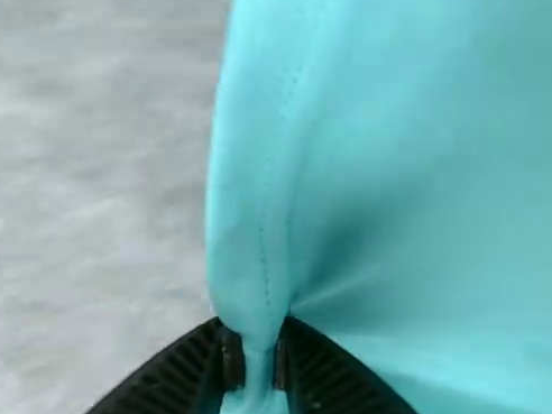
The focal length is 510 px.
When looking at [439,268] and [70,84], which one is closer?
[70,84]

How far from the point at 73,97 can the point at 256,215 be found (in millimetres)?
44

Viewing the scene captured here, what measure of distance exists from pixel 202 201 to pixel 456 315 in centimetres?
7.2

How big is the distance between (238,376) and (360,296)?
0.038 meters

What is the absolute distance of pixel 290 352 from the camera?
0.336 feet

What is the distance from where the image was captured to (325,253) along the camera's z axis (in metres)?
0.124

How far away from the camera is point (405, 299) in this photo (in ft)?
0.426

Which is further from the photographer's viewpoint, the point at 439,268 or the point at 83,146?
the point at 439,268

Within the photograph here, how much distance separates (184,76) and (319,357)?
60mm

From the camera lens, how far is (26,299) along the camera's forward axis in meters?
0.125

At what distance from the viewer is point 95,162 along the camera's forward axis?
0.350 ft

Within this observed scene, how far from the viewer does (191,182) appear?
0.109 meters

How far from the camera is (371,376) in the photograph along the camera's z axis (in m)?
0.094

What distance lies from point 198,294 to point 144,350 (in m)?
0.025

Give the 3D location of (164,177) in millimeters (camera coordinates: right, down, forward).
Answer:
(-24, -6, 109)

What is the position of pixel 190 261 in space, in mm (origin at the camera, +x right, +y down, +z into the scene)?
(-20, 13, 120)

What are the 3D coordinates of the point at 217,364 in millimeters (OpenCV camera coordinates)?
(-12, 32, 103)

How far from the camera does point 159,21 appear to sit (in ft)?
0.304

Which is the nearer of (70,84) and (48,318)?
(70,84)

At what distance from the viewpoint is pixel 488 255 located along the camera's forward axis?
0.125 m
